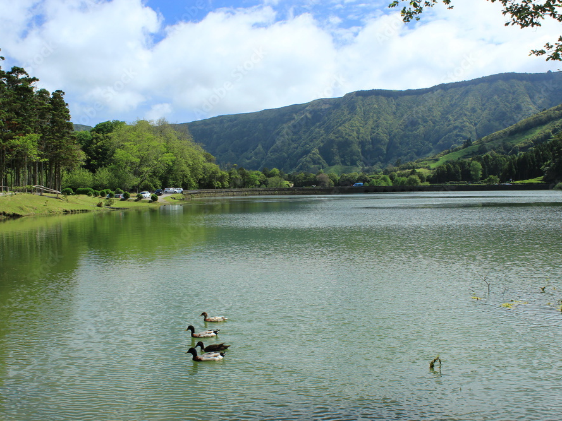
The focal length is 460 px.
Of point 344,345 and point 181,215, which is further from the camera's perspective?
point 181,215

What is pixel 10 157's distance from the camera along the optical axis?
6975cm

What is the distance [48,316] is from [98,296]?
3001 millimetres

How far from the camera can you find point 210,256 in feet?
96.0

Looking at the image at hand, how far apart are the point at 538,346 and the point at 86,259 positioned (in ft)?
80.6

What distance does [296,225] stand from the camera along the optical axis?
5045cm

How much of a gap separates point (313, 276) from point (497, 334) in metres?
10.1

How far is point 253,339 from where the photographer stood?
13786 mm

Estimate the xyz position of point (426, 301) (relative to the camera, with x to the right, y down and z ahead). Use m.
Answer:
(5.56, 3.49, 17.91)

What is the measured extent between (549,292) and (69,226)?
152 feet

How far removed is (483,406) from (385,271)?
46.5ft

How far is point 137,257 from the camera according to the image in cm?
2901

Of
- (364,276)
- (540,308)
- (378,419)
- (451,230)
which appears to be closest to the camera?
(378,419)

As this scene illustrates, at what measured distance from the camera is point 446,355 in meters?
12.5

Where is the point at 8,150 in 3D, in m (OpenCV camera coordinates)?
(-42.00, -9.25, 70.11)

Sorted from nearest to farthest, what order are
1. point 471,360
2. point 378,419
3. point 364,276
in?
point 378,419 → point 471,360 → point 364,276

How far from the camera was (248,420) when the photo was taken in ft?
30.1

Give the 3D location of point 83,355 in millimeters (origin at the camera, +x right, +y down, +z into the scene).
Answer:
(-5445, 4016, 12618)

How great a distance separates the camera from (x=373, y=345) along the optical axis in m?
13.3

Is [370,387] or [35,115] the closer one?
[370,387]

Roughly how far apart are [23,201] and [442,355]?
70.0m

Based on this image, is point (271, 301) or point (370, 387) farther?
point (271, 301)

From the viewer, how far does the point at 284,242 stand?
1406 inches
